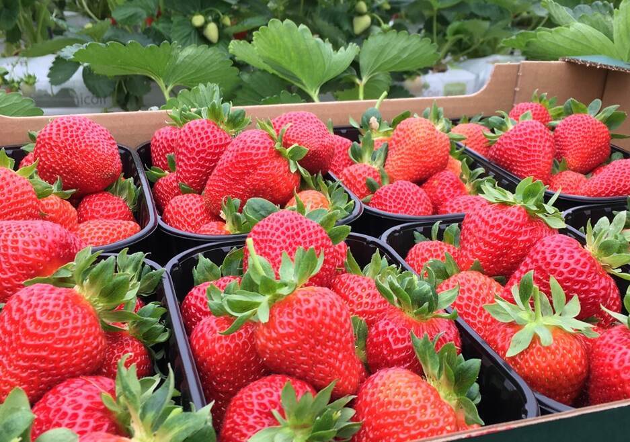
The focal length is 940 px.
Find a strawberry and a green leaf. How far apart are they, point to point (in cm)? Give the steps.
Strawberry: pixel (296, 321), depth ≈ 33.7 cm
Green leaf: pixel (294, 55), depth ≈ 67.9 cm
Offset in the image plane ≈ 15.6 cm
Depth offset = 67.9 − 33.7 = 34.2 cm
Total distance = √(offset in the image plane² + depth offset²) = √(15.6² + 34.2²) = 37.6 cm
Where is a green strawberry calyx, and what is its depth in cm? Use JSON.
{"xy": [538, 314], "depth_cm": 37.1}
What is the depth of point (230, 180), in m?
0.478
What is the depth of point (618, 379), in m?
0.360
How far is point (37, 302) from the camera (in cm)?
33.6
